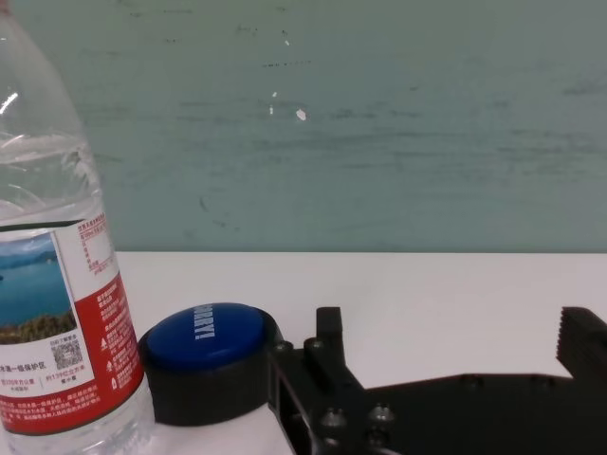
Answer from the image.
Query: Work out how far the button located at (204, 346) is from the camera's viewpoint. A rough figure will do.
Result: Approximately 12 in.
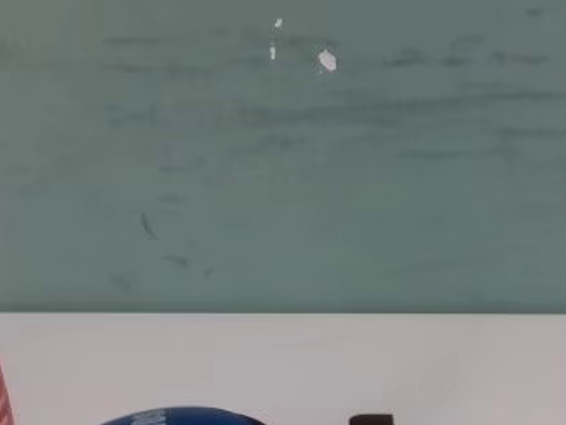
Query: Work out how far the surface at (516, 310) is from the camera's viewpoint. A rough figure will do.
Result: Approximately 19 in.
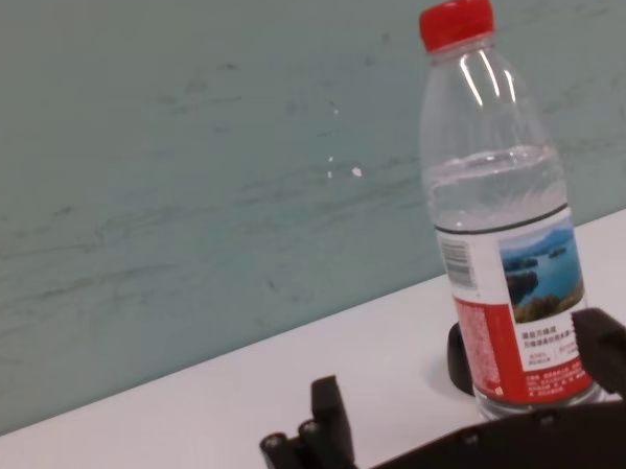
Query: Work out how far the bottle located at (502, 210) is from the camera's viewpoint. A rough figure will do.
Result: Approximately 11 in.
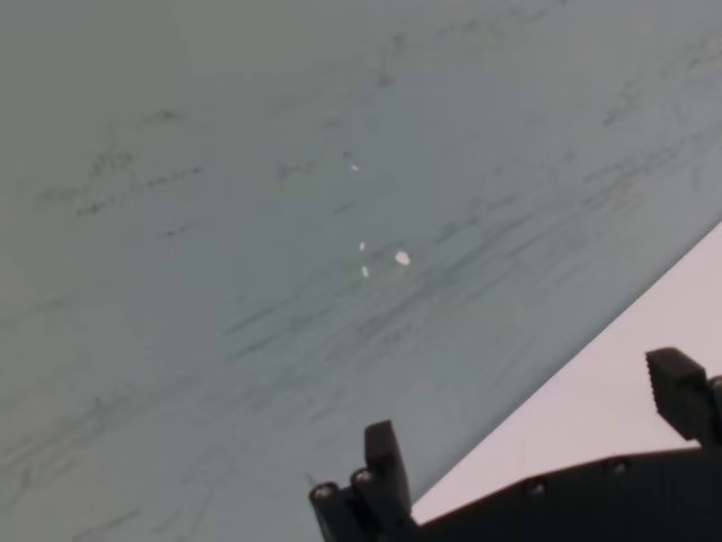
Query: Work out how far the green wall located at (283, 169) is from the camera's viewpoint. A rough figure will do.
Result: Approximately 13 in.
